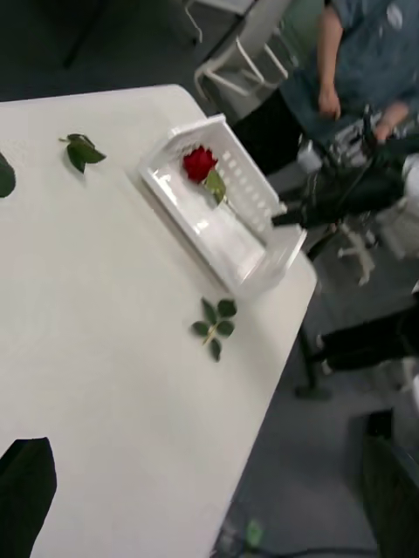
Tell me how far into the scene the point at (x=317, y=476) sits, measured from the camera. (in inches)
74.6 in
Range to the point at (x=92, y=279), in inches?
21.0 in
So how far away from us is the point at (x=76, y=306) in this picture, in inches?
19.5 in
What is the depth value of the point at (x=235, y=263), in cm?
80.6 cm
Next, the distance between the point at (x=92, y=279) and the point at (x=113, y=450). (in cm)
24.8 cm
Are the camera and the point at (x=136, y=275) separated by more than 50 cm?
yep
